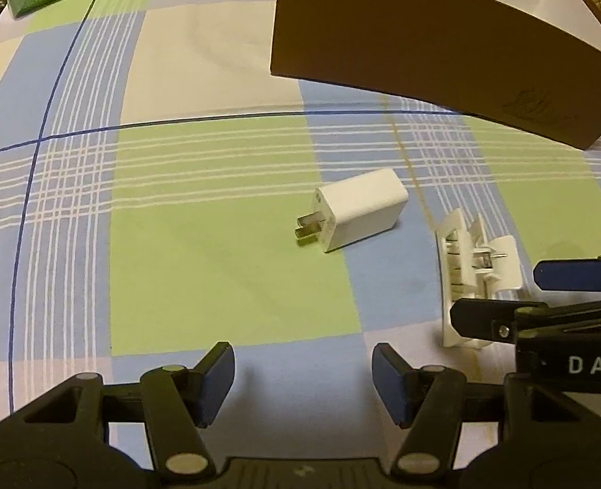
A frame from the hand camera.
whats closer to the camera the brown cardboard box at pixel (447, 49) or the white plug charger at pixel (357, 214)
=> Looking at the brown cardboard box at pixel (447, 49) and the white plug charger at pixel (357, 214), what sits nearer the lens is the white plug charger.
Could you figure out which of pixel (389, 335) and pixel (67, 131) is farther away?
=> Ranking pixel (389, 335) and pixel (67, 131) by depth, the farther comes out as pixel (67, 131).
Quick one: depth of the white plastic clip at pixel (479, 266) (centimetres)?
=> The white plastic clip at pixel (479, 266) lies at roughly 20 centimeters from the camera.
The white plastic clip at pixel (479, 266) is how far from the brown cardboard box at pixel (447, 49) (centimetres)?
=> The 3D distance between the brown cardboard box at pixel (447, 49) and the white plastic clip at pixel (479, 266) comes to 16 centimeters.
